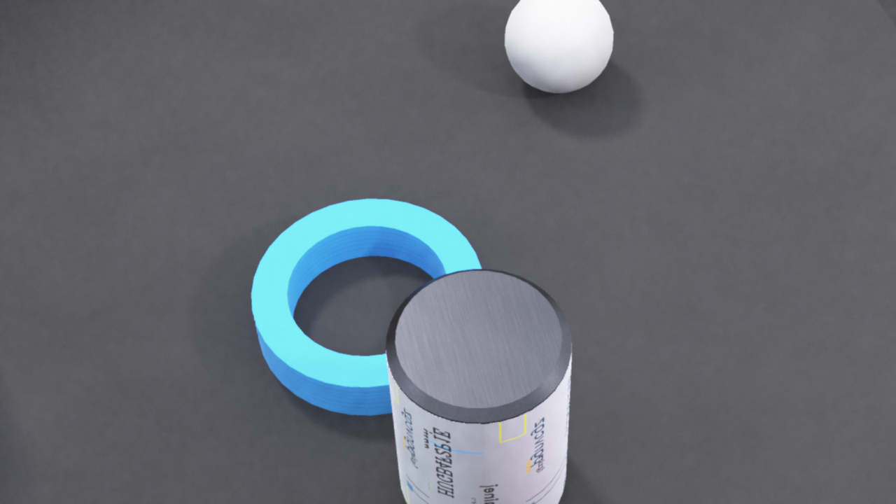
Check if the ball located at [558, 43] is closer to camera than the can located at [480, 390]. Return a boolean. false
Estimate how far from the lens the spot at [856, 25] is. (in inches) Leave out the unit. 35.7
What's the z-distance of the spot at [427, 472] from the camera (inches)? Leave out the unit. 26.8
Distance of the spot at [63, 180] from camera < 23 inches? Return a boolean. false
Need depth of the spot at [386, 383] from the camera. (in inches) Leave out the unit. 29.4
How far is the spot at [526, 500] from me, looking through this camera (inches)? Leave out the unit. 27.4
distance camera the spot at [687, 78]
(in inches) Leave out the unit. 34.9
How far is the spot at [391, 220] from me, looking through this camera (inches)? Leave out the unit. 31.6
